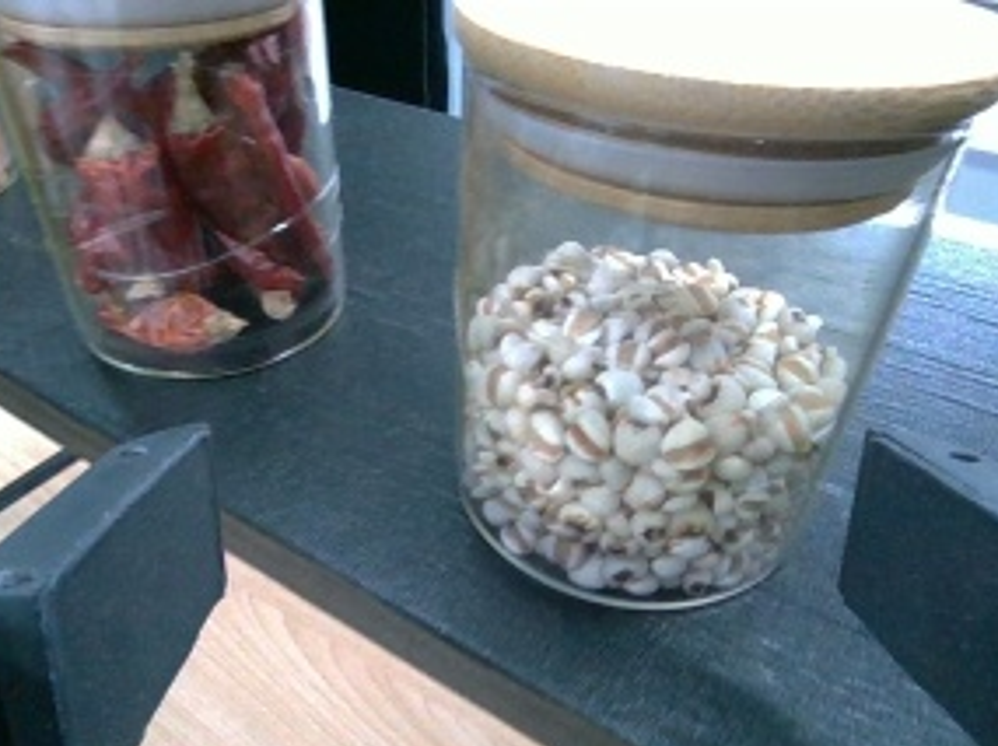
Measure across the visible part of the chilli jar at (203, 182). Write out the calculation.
Real size ≈ 6.5 cm
Edges: (28, 191), (336, 176)
Size in the image = sqrt((336 - 28)^2 + (191 - 176)^2) = 308 px
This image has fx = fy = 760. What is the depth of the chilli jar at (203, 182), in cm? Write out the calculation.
Depth = focal length * real size / size in the image = 760 * 6.5 / 308 = 16.0 cm
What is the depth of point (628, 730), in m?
0.11
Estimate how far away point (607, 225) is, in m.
0.10
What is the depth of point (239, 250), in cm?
16.4
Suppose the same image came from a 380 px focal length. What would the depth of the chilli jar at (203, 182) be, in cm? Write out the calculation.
Depth = focal length * real size / size in the image = 380 * 6.5 / 308 = 8.0 cm
